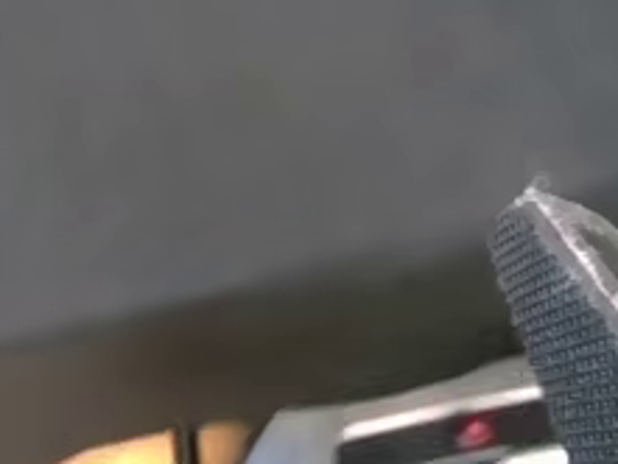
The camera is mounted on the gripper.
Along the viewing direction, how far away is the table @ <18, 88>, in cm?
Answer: Its depth is about 46.1 centimetres.
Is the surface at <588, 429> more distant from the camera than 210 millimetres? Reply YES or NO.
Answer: NO
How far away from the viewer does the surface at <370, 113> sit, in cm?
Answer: That's 48.5 centimetres.
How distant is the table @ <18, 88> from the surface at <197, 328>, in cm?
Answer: ~15.9 centimetres
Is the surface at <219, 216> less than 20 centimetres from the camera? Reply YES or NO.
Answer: NO
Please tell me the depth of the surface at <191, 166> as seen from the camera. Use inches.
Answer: The depth is 18.1 inches.
